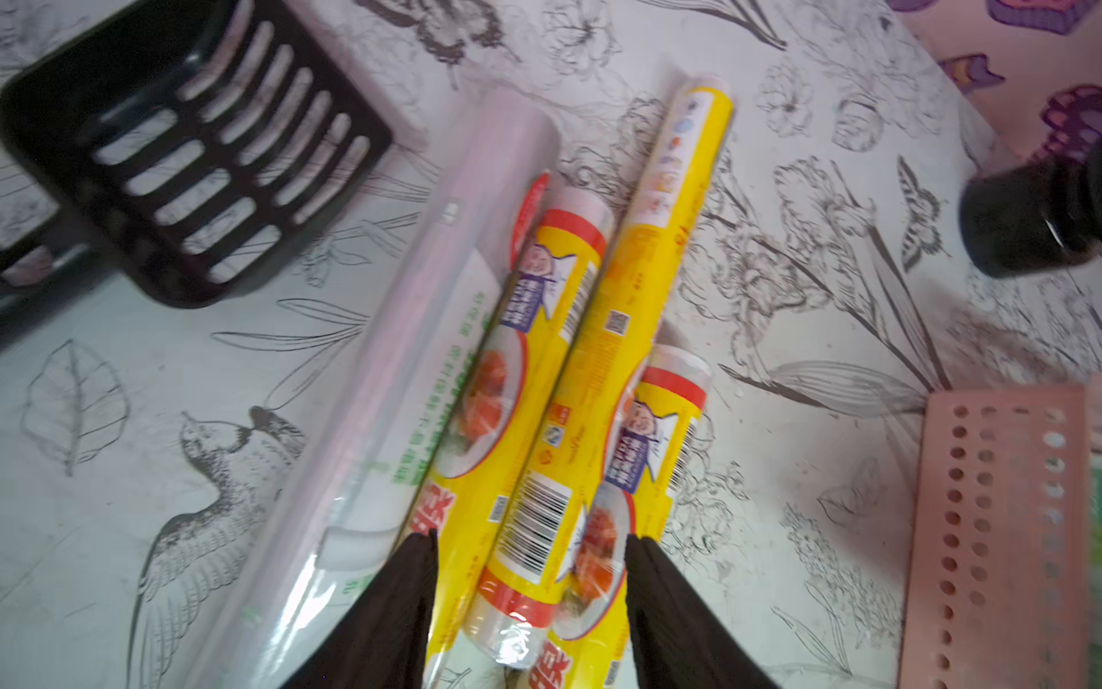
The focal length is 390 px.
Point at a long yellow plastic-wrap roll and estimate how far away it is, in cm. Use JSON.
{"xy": [522, 582], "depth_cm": 16.6}
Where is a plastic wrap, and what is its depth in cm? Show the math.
Position in the image: (330, 532)
Opposite edges: (346, 387), (439, 434)
Apparent span = sqrt((439 - 346)^2 + (434 - 387)^2) = 104 px
Physical span ≈ 4.0 cm
Distance = focal length * physical span / apparent span = 390 * 4.0 / 104 = 15.0 cm
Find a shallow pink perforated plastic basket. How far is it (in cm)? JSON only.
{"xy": [977, 592], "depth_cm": 24.9}
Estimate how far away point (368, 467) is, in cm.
14.5
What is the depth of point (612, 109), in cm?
25.0
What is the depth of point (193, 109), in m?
0.178
